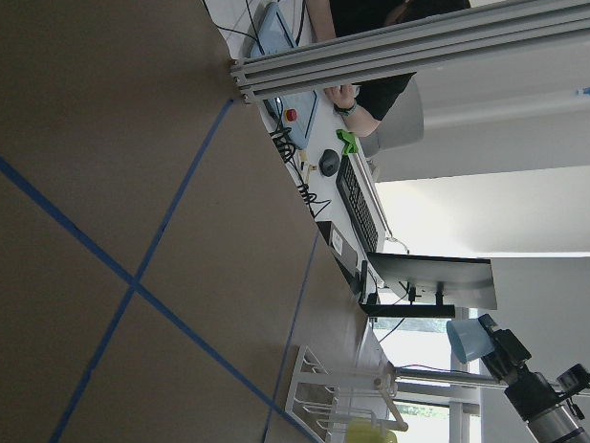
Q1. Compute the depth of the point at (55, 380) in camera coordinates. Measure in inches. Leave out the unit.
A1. 16.4

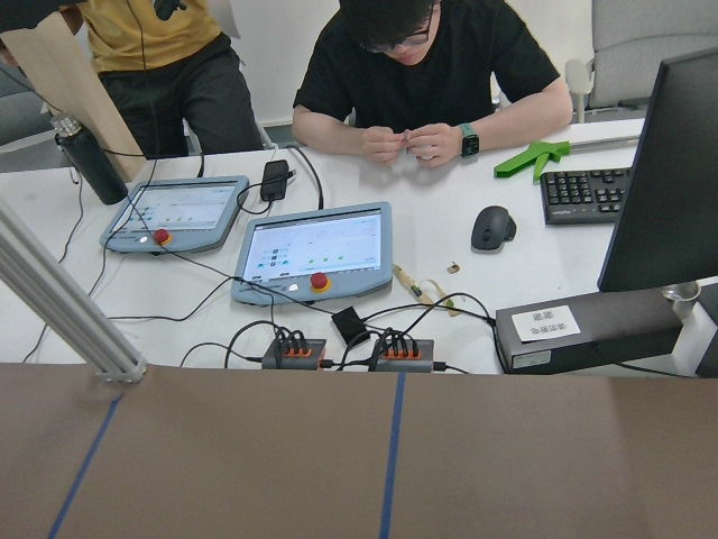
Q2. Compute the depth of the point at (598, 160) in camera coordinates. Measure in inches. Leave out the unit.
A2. 40.2

